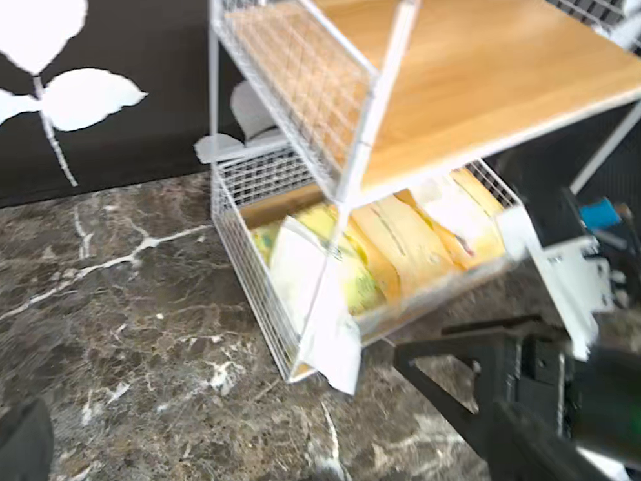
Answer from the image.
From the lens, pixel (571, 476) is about 8.0 cm away.
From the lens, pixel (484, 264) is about 47.7 cm away.
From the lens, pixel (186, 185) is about 52.6 cm away.
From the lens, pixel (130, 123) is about 48.3 cm away.
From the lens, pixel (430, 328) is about 48.5 cm away.
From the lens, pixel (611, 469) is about 35.5 cm away.
